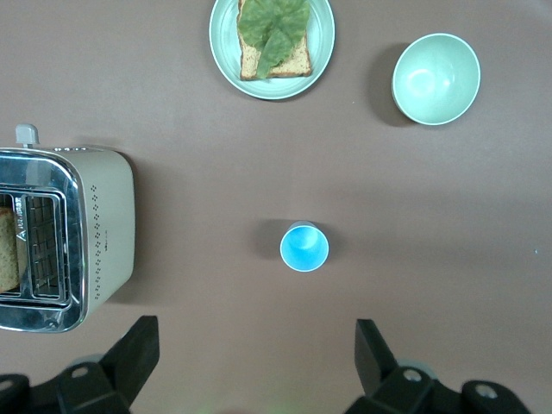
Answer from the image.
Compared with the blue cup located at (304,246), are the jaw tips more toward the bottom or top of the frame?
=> bottom
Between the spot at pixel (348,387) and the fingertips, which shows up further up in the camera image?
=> the fingertips
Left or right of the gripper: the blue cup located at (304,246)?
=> right
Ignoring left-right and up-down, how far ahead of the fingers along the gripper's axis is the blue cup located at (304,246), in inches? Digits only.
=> 17.0
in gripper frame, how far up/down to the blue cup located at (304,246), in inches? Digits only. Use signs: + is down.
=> 1.5
